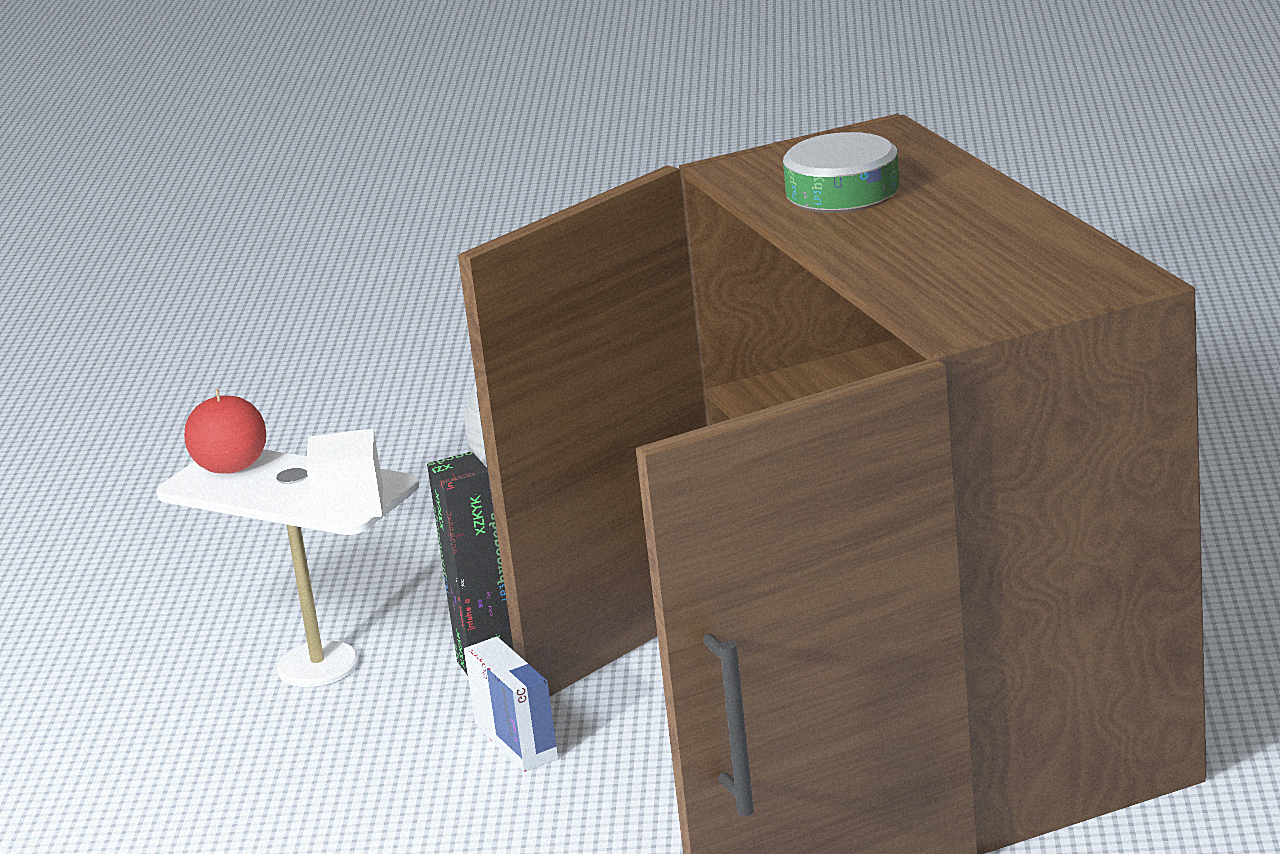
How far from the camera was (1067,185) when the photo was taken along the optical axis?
3.162 meters

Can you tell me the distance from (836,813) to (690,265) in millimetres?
519

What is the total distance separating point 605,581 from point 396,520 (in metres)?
0.366

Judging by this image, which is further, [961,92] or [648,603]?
[961,92]

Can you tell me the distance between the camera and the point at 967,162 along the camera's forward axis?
7.086ft

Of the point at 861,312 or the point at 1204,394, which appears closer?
the point at 861,312

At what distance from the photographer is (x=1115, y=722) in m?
2.008

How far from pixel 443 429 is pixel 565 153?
30.16 inches

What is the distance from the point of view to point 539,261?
2.138 metres

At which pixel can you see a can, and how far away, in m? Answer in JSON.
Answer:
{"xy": [841, 172], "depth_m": 2.076}

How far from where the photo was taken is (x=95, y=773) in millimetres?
2234

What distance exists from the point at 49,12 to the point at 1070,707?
2.670m

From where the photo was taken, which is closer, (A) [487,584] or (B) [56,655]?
(A) [487,584]

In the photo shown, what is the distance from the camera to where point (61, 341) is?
10.026 feet

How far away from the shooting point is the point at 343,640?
2387 millimetres

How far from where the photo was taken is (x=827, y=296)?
230.4 centimetres

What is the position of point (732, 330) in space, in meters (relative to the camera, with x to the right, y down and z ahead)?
(0.074, -0.078, 2.283)

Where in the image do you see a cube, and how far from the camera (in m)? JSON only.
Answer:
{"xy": [344, 476], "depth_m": 2.189}

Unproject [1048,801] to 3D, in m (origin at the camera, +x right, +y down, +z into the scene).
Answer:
(0.289, 0.265, 2.011)
